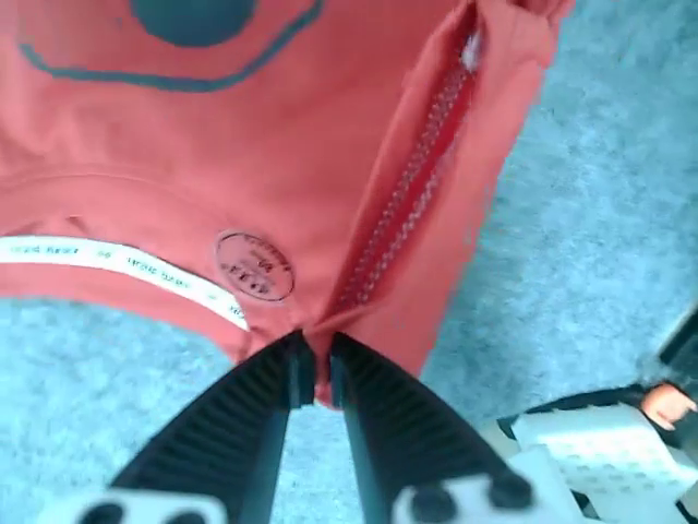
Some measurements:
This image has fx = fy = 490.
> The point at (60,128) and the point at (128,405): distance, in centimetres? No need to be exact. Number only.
13
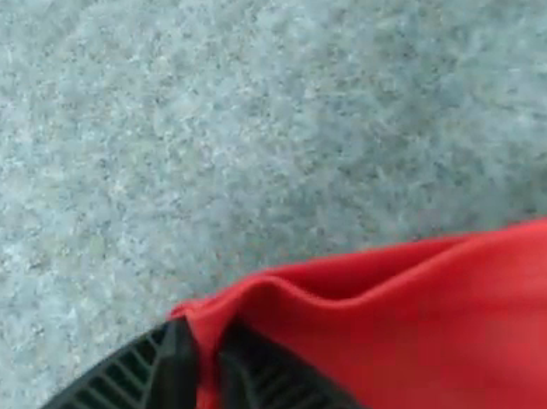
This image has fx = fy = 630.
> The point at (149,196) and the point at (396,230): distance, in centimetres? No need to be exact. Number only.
6
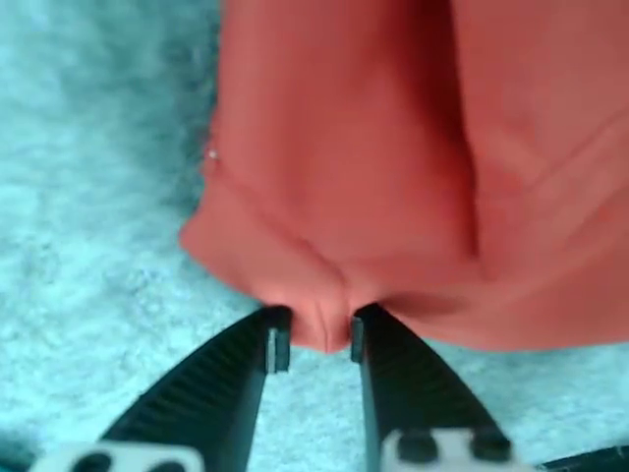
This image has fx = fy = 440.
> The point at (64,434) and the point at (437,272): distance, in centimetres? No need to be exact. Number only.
13
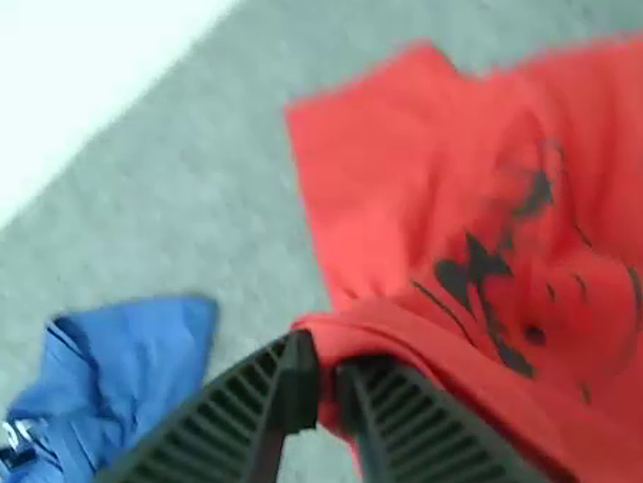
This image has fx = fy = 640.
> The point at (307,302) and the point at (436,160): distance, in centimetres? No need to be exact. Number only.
11
